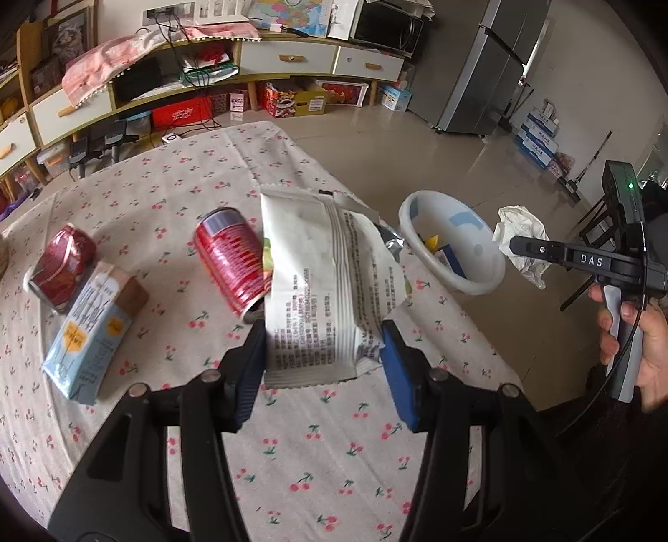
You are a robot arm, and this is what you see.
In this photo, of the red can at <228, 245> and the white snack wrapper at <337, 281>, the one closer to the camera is the white snack wrapper.
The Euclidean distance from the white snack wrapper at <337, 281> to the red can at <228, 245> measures 4 inches.
